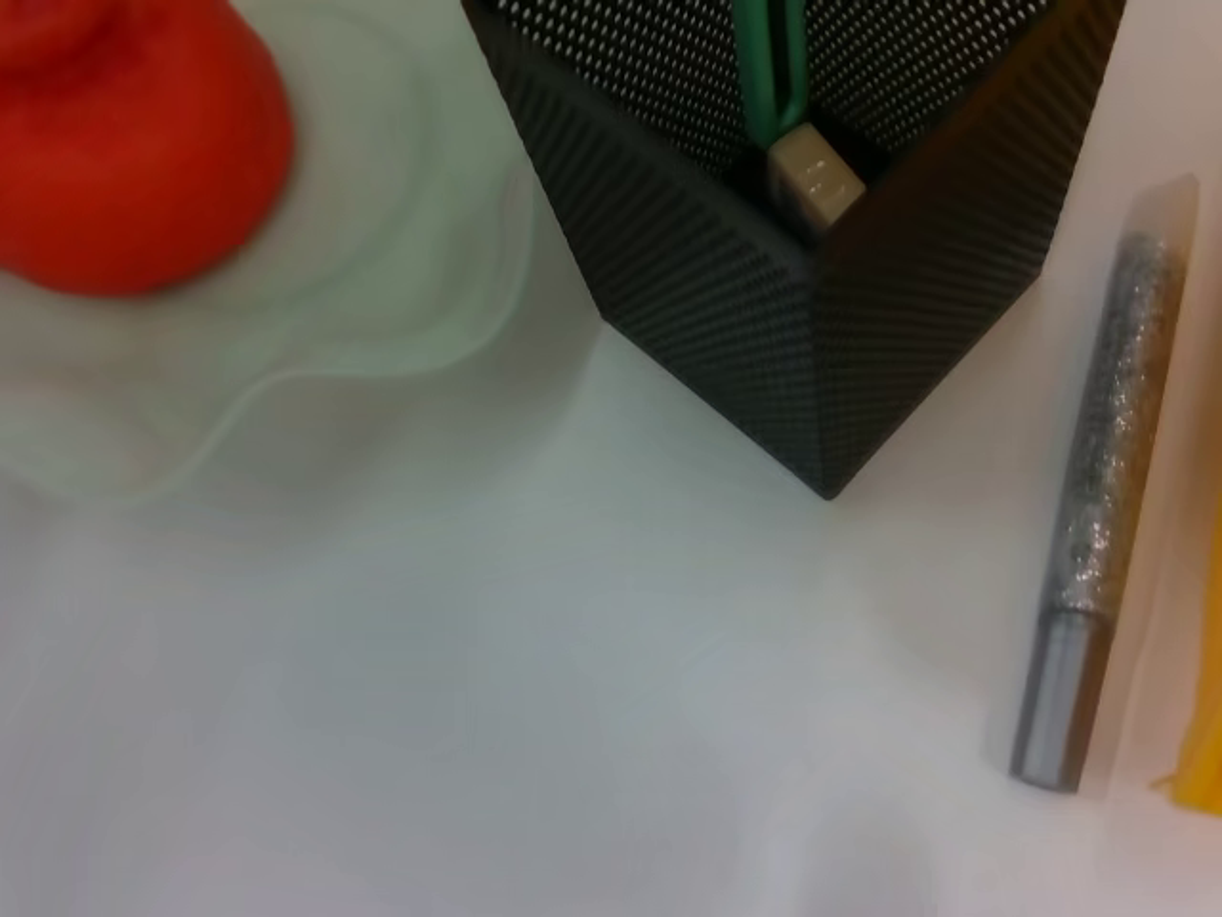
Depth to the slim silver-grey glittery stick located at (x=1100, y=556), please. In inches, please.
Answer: About 9.0 inches
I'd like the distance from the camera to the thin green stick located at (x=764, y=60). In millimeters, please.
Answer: About 229 millimeters
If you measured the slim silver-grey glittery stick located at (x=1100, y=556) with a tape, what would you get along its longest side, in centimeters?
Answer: About 13.5 centimeters
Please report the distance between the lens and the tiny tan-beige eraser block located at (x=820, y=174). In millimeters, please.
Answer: About 248 millimeters
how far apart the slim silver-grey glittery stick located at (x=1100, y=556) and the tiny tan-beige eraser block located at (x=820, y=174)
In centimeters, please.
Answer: About 9.7 centimeters
